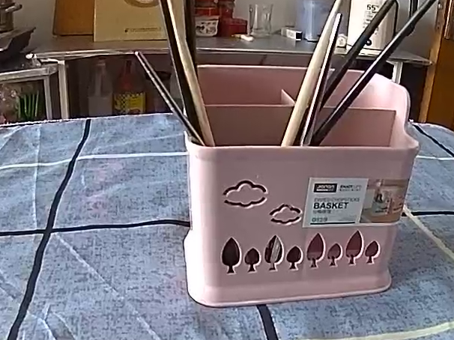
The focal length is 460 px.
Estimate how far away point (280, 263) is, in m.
0.301
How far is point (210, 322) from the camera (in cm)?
28.0
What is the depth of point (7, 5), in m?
1.072
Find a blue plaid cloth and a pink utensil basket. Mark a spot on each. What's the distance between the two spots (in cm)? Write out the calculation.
Blue plaid cloth: pixel (10, 310), depth ≈ 26.3 cm
Pink utensil basket: pixel (285, 222), depth ≈ 28.5 cm
Difference in the image plane ≈ 19.2 cm
Depth difference = 28.5 − 26.3 = 2.2 cm
Straight-line distance = √(difference in the image plane² + depth difference²) = √(19.2² + 2.2²) = 19.3 cm
